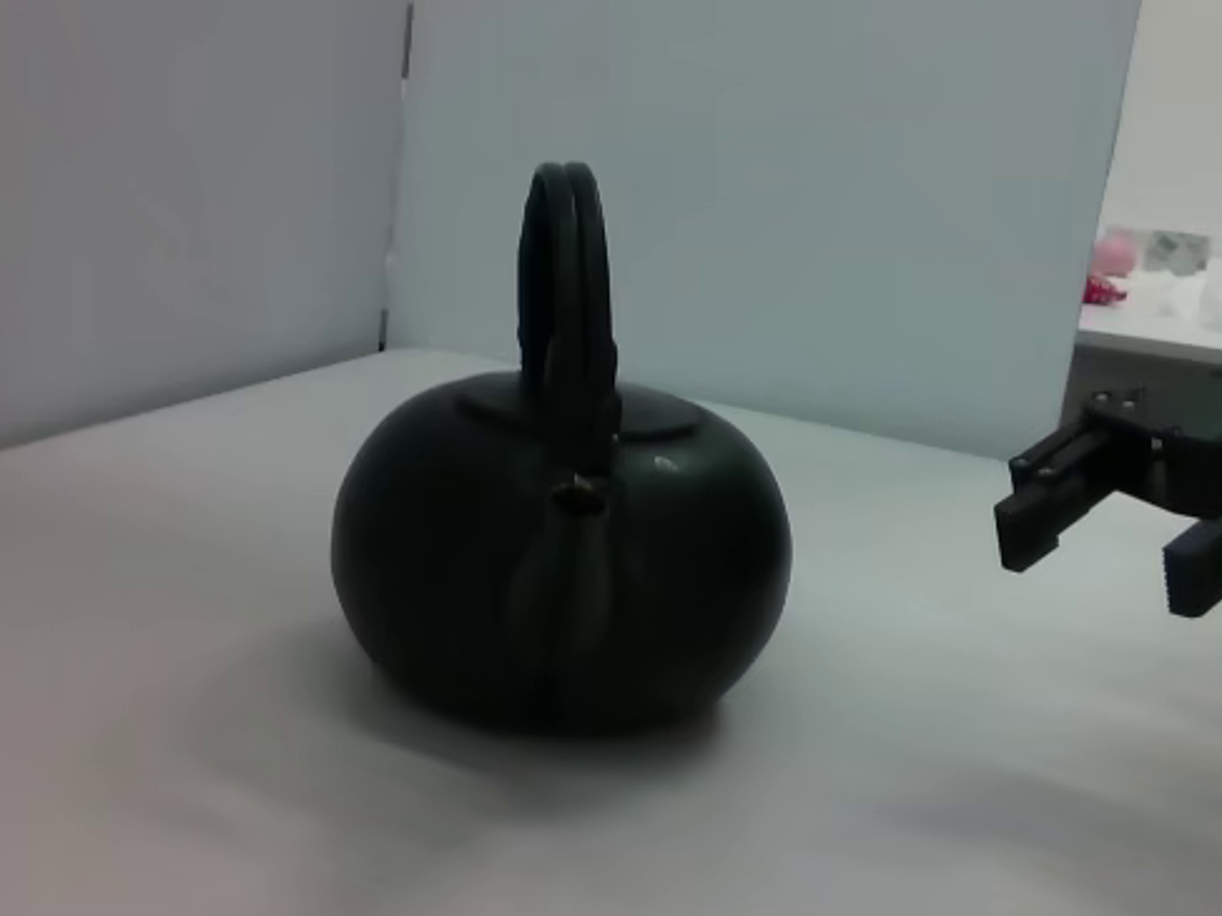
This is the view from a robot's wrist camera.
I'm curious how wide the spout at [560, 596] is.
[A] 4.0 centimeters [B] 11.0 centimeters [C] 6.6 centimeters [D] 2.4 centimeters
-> D
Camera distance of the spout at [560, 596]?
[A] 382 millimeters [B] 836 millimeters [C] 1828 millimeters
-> A
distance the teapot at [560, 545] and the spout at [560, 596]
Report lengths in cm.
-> 1.5 centimeters
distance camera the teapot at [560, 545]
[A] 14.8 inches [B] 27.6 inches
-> A
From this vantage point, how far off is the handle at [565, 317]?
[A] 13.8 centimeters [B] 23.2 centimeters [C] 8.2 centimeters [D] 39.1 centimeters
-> D
